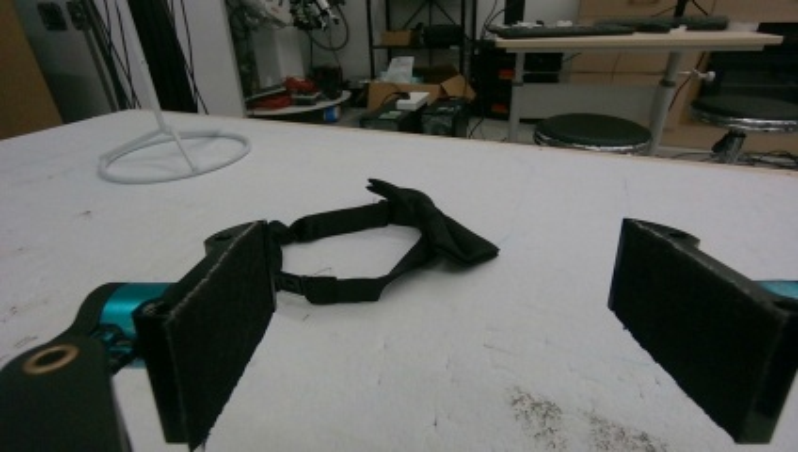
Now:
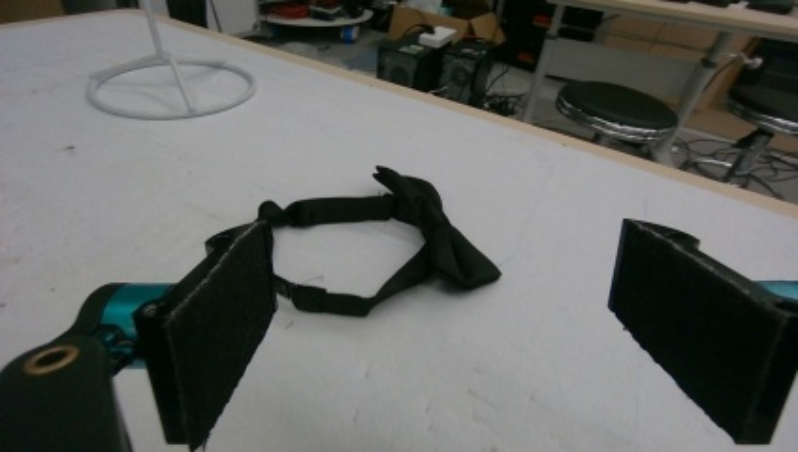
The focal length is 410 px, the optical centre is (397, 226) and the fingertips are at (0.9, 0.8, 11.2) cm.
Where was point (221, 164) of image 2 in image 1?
[226, 206]
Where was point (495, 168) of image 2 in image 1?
[480, 174]
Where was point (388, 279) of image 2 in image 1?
[395, 266]
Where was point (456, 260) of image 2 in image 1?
[455, 242]
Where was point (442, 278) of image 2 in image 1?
[444, 256]
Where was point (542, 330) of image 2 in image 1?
[547, 289]
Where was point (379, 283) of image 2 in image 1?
[387, 269]
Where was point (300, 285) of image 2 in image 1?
[310, 276]
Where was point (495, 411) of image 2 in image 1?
[513, 357]
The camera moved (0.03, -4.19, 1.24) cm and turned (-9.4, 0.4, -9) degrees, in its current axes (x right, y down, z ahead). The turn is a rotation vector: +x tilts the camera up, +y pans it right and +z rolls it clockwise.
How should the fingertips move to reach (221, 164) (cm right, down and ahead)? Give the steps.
In image 1: (226, 206)
Lens distortion: small
With the camera's turn undone = (226, 206) rotated by (9.4, -0.4, 9) degrees = (229, 110)
Disparity in y = 110 - 164 = -54 px
Pixels from centre = 110 - 226 = -116 px
Depth = (focal length * move down - pixels from centre * move ahead) / disparity = (410 * (-4.19) - (-116) * 1.24) / (-54) = (-1717.9 - (-143.84)) / (-54) = -1574.06 / (-54) = 29.1 cm
Right of the camera = (x - centre x) * depth / focal length = (221 - 397) * 29.1 / 410 = -12.5 cm
Down from the camera = (y - centre y) * depth / focal length = (164 - 226) * 29.1 / 410 = -4.4 cm
From the fingertips = (right, down, depth) - fingertips = (-12.5, -4.4, 29.1) - (0.9, 0.8, 11.2) = (-13.4, -5.2, 17.9) cm
Would the fingertips close on that exact spot? no
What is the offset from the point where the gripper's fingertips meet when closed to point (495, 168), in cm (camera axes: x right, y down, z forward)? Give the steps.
In image 1: (480, 174)
Lens distortion: small
With the camera's turn undone = (480, 174) rotated by (9.4, -0.4, 9) degrees = (492, 118)
Disparity in y = 118 - 168 = -50 px
Pixels from centre = 118 - 226 = -108 px
Depth = (focal length * move down - pixels from centre * move ahead) / disparity = (410 * (-4.19) - (-108) * 1.24) / (-50) = (-1717.9 - (-133.92)) / (-50) = -1583.98 / (-50) = 31.7 cm
Right of the camera = (x - centre x) * depth / focal length = (495 - 397) * 31.7 / 410 = 7.6 cm
Down from the camera = (y - centre y) * depth / focal length = (168 - 226) * 31.7 / 410 = -4.5 cm
From the fingertips = (right, down, depth) - fingertips = (7.6, -4.5, 31.7) - (0.9, 0.8, 11.2) = (6.7, -5.3, 20.5) cm
Would the fingertips close on that exact spot? no
